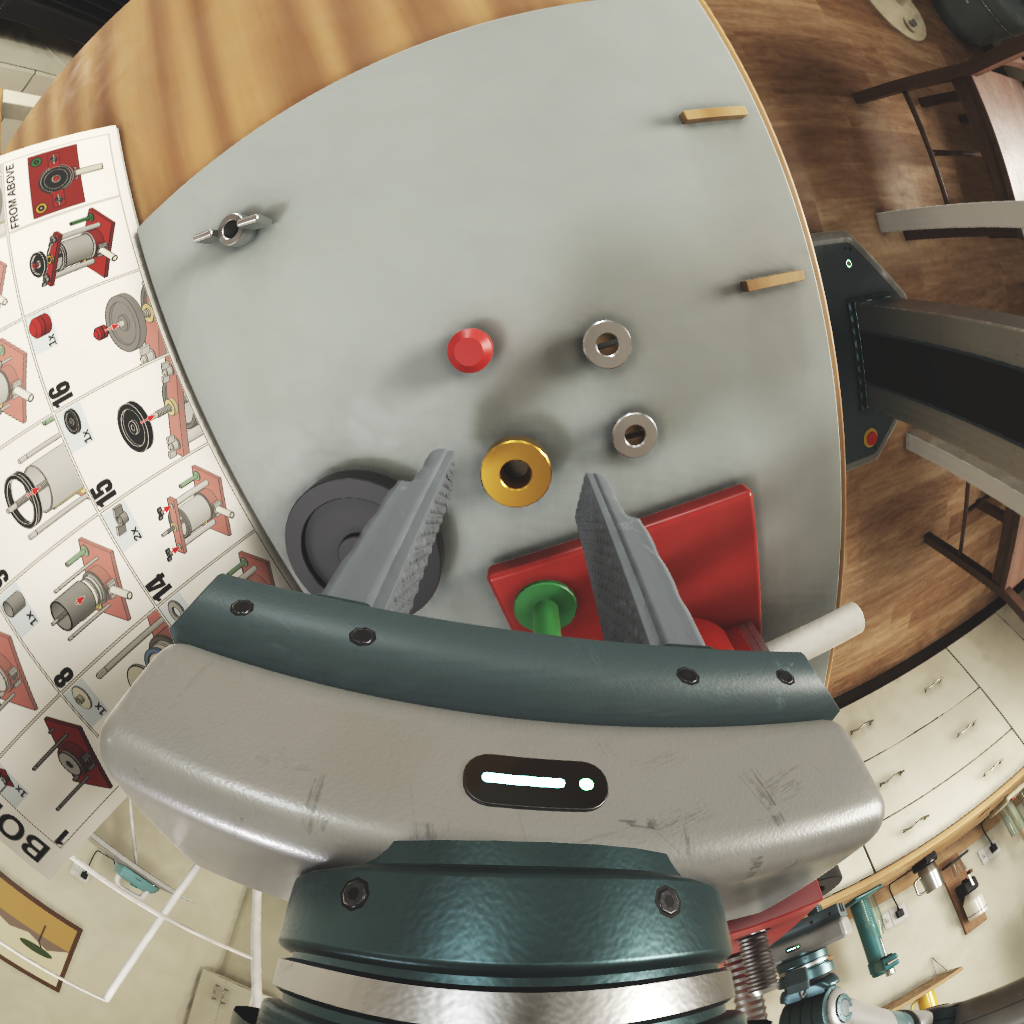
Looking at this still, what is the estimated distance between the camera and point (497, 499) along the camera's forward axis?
227mm

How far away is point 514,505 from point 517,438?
1.37 inches

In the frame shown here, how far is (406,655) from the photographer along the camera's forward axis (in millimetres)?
69

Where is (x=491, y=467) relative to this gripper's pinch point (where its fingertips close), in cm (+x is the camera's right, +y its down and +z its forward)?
(-1.2, -0.9, 1.1)

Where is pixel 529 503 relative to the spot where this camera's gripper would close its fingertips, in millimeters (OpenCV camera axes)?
(7, 8, 19)

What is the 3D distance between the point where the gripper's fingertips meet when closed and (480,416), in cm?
4.9

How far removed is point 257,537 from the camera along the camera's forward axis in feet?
0.88

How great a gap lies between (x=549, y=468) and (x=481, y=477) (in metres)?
0.03

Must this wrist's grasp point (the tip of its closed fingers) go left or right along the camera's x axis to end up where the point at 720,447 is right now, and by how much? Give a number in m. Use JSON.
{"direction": "right", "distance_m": 0.119}

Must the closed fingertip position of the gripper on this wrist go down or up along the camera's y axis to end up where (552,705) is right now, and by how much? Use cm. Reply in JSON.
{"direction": "down", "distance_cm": 4.3}

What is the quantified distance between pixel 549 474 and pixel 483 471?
0.03 m

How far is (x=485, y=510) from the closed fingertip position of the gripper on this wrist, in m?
0.05

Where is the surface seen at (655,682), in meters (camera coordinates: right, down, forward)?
(0.025, 0.030, 0.071)

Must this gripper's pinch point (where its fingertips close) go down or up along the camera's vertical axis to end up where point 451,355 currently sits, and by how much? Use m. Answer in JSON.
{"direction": "up", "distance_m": 0.063}

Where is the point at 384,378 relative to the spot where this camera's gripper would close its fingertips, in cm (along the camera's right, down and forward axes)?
(-7.1, -5.9, 1.6)

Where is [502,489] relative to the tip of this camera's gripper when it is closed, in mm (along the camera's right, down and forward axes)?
(-7, 1, 16)

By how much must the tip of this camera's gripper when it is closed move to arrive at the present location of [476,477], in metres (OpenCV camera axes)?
(-0.022, -0.007, 0.039)

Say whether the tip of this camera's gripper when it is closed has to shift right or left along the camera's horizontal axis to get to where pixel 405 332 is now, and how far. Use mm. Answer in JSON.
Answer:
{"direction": "left", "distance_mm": 58}

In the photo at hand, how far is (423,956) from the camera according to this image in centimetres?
2.4

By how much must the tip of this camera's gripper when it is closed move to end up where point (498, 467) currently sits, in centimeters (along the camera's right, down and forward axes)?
(-0.9, -0.9, 1.1)
